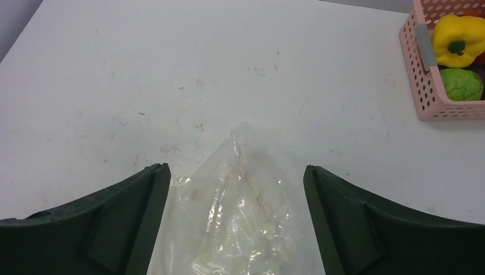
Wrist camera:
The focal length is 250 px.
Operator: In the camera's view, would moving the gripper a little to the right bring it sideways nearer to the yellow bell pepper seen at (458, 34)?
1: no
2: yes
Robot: 2: yes
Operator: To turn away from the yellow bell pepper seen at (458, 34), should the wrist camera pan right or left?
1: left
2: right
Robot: 1: left
